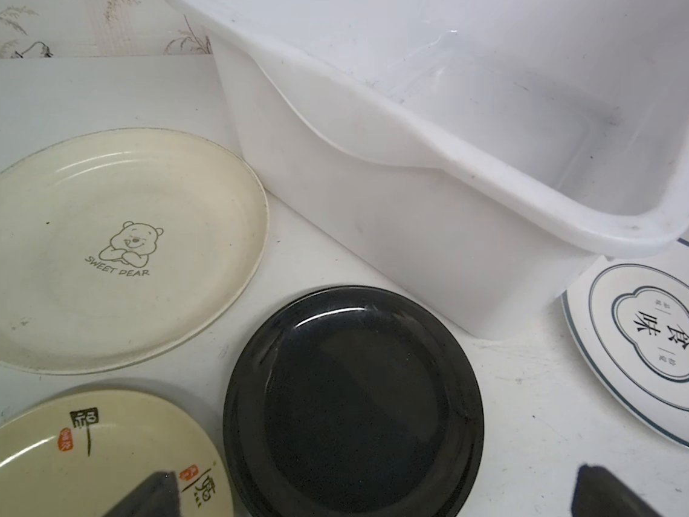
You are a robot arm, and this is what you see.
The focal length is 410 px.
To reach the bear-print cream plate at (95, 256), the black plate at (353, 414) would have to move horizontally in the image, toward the left.
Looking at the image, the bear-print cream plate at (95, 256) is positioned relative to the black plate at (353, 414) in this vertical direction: up.
